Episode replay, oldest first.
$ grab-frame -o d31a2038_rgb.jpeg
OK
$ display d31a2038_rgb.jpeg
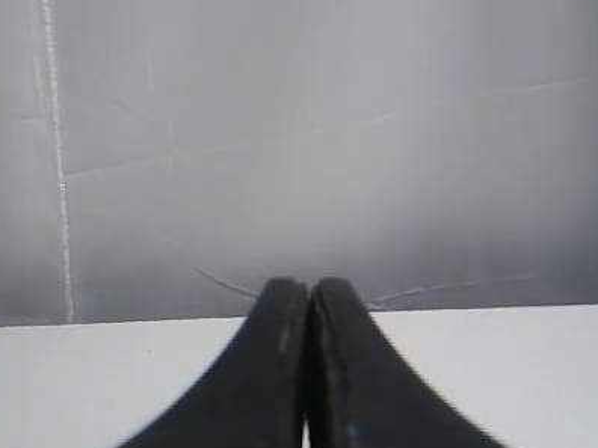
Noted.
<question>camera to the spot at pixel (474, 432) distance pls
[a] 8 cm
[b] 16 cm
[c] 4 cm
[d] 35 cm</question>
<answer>[a] 8 cm</answer>
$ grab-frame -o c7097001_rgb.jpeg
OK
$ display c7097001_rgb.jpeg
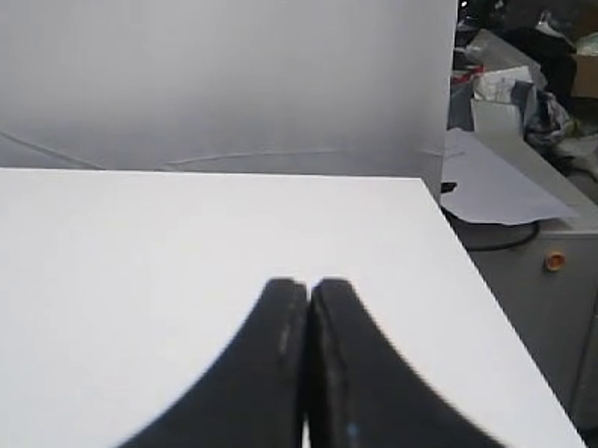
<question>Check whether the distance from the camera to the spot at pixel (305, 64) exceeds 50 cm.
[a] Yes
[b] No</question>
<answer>[a] Yes</answer>
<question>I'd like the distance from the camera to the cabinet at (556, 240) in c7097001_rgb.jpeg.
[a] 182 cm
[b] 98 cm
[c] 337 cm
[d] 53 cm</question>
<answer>[b] 98 cm</answer>
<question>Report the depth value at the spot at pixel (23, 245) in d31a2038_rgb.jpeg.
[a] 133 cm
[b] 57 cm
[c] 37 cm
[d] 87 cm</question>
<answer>[d] 87 cm</answer>
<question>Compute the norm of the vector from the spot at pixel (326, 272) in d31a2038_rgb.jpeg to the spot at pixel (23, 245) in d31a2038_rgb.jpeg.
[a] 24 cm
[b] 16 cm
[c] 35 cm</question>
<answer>[c] 35 cm</answer>
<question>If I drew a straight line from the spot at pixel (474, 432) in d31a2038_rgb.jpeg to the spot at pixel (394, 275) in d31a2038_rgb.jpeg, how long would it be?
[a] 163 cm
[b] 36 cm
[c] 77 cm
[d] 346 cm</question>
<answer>[c] 77 cm</answer>
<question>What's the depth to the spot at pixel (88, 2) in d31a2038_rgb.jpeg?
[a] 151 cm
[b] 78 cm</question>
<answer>[b] 78 cm</answer>
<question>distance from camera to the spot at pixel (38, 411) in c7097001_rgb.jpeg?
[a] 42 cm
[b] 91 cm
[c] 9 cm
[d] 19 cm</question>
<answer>[a] 42 cm</answer>
